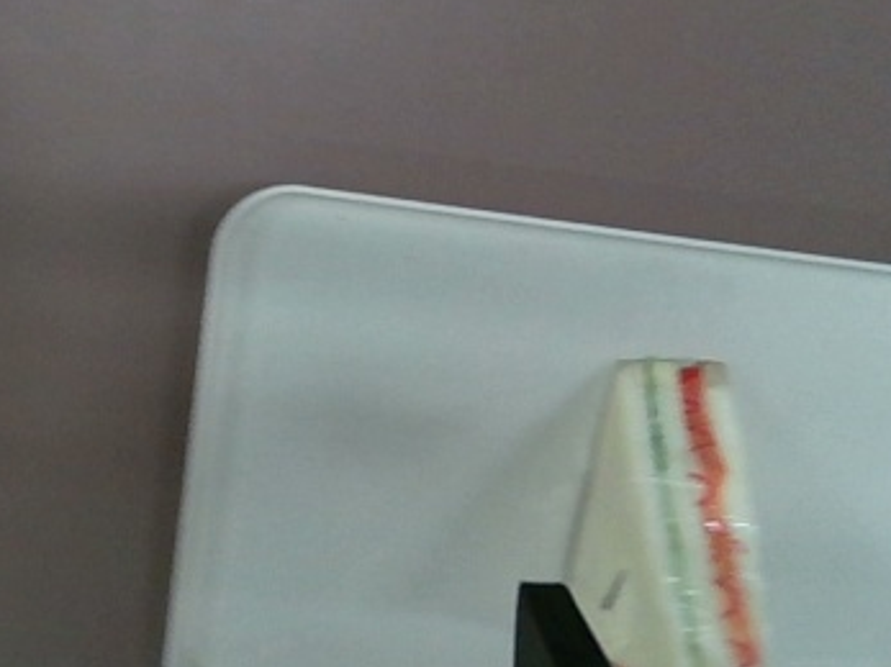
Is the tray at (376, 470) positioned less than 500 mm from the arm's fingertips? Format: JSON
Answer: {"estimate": true}
